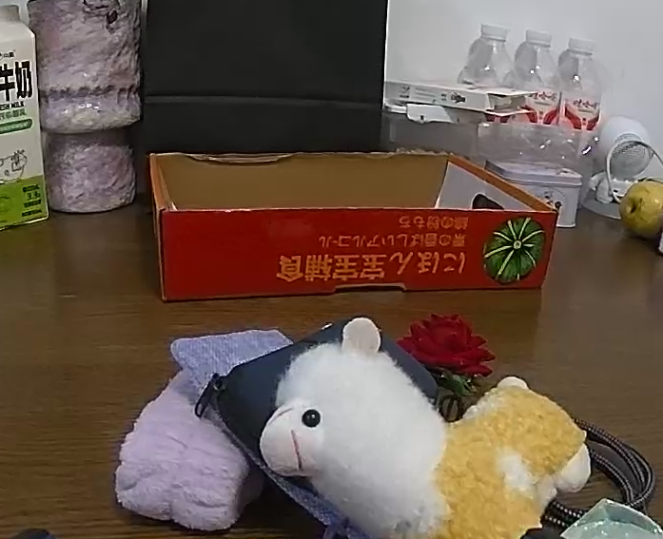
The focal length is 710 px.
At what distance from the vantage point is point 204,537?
0.284 metres

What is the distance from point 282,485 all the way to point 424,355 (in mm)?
152

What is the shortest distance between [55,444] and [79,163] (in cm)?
44.8

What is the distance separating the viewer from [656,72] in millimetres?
893

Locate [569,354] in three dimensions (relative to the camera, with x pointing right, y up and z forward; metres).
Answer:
(0.169, -0.056, 0.480)

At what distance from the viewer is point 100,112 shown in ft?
2.277

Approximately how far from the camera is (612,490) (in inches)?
13.00

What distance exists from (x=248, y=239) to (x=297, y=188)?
23.8cm

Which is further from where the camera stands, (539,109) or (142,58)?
(539,109)

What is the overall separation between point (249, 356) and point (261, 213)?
0.188 m

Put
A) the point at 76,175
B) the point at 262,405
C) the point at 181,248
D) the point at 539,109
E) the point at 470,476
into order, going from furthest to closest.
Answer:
1. the point at 539,109
2. the point at 76,175
3. the point at 181,248
4. the point at 262,405
5. the point at 470,476

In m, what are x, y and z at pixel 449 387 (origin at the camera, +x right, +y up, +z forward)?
(0.071, -0.070, 0.418)

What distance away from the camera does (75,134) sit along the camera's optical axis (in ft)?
2.318

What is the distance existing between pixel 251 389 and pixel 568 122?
690 mm

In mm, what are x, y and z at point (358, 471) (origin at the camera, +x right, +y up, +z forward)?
(10, -70, 241)

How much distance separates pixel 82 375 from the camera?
408 millimetres

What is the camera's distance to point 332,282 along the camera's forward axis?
1.786ft

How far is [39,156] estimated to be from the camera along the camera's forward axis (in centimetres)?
68.8

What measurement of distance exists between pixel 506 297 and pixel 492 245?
4.4cm

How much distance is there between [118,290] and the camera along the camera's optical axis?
537 millimetres

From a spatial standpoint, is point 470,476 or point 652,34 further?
point 652,34

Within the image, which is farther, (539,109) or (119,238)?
(539,109)

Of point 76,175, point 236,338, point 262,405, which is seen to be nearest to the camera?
point 262,405
